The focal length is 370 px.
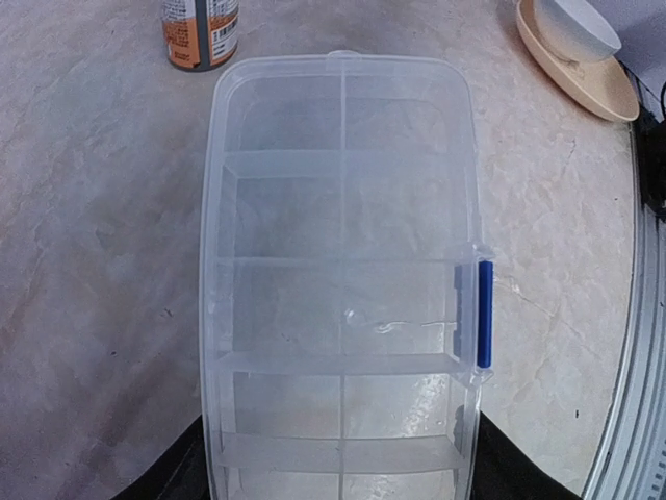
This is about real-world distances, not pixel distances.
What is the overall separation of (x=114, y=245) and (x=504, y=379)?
0.779 ft

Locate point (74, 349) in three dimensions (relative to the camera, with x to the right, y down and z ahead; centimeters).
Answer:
(-13.4, 5.1, 15.3)

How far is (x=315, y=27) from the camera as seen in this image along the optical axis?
0.867 ft

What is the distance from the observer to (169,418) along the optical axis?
0.507 feet

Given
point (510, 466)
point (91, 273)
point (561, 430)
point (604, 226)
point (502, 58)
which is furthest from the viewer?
point (502, 58)

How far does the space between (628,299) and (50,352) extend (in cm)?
41.5

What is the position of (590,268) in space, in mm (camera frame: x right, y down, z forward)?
(204, 14, 244)

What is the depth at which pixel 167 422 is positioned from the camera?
0.504 feet

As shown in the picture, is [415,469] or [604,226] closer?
[415,469]

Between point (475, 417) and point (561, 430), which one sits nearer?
point (475, 417)

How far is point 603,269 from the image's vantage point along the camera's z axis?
24.8 cm

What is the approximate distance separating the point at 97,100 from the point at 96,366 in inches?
6.82

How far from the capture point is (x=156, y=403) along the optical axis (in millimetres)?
155

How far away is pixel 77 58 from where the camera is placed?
0.687 ft

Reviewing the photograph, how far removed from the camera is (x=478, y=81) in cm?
28.5

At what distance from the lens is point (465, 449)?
0.072m

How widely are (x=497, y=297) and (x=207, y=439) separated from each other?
0.636ft
